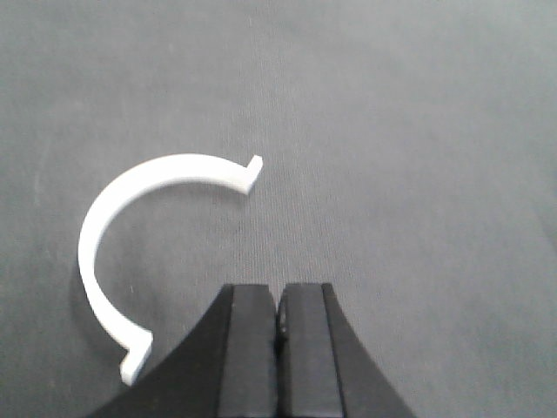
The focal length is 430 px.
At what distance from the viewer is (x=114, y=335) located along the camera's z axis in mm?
277

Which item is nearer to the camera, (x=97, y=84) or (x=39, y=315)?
(x=39, y=315)

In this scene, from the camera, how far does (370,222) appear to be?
38.8cm

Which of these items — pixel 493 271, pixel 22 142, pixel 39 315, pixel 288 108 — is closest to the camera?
pixel 39 315

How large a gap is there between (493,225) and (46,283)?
0.391 m

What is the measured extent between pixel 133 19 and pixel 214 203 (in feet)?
0.811

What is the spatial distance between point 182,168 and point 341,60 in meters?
0.266

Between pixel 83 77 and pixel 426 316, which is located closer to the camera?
pixel 426 316

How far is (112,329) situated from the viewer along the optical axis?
0.276 meters

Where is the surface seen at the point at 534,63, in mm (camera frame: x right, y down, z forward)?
(379, -182, 618)

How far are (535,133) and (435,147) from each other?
154 millimetres

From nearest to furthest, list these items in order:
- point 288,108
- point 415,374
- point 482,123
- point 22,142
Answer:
point 415,374 → point 22,142 → point 288,108 → point 482,123

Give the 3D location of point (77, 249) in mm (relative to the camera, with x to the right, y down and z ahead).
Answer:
(-138, 43, 313)

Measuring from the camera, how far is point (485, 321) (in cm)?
35.7

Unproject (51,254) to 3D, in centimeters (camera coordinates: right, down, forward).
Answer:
(-15.3, 4.6, 30.6)

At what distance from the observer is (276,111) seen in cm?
44.2

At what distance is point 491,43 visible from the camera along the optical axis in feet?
2.040

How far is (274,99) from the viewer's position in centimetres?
45.0

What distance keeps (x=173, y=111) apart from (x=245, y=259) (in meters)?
0.165

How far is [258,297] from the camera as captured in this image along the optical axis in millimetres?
98

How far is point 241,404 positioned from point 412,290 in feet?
1.050

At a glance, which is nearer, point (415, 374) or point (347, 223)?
point (415, 374)

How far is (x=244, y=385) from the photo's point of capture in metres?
0.071
